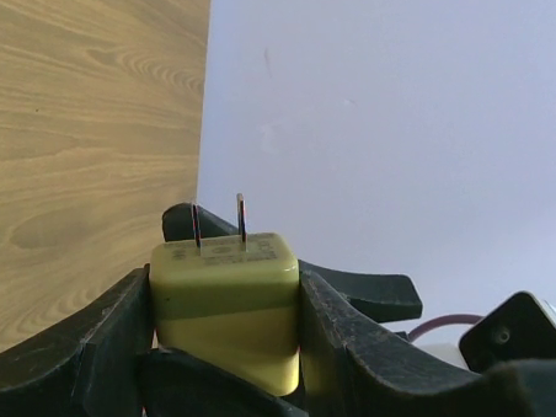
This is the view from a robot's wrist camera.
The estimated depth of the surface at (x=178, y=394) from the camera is 0.117 m.
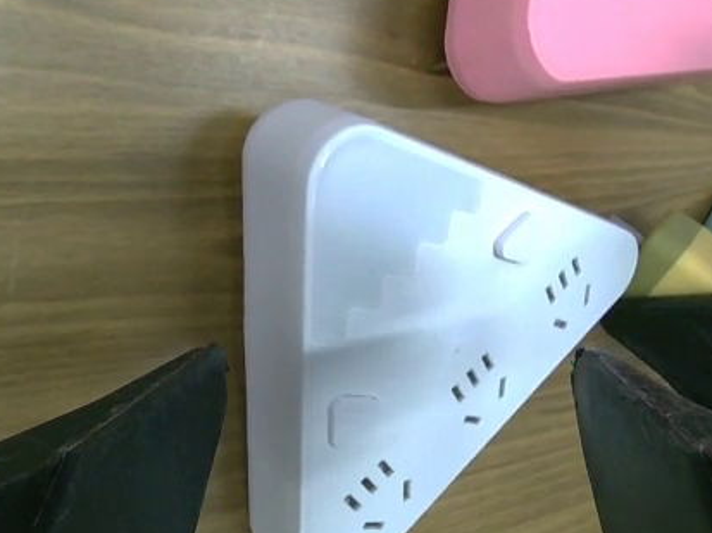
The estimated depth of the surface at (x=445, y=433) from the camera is 0.187 m.
